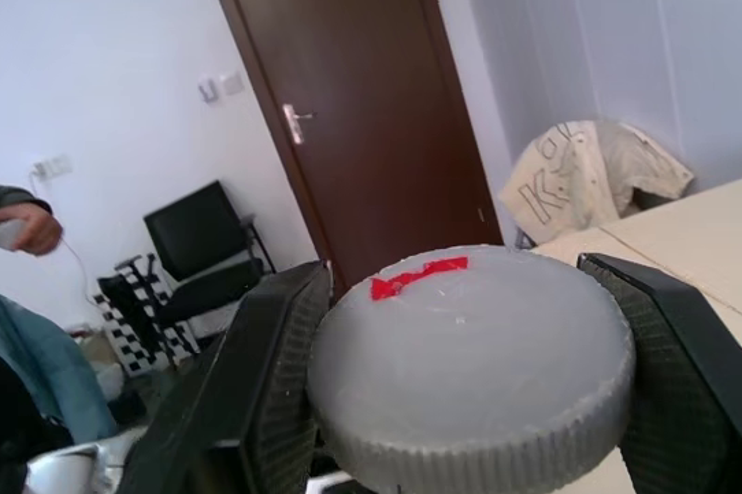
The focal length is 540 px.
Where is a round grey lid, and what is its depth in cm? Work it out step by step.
Location: (470, 387)
Edges: (308, 377), (631, 377)
Span in the image = 631 - 308 = 323 px
Real span: about 4.6 cm
Distance = focal length * real span / span in the image = 540 * 4.6 / 323 = 7.7 cm
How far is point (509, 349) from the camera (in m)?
0.077
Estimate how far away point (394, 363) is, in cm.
7.8
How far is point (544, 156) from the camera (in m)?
1.526
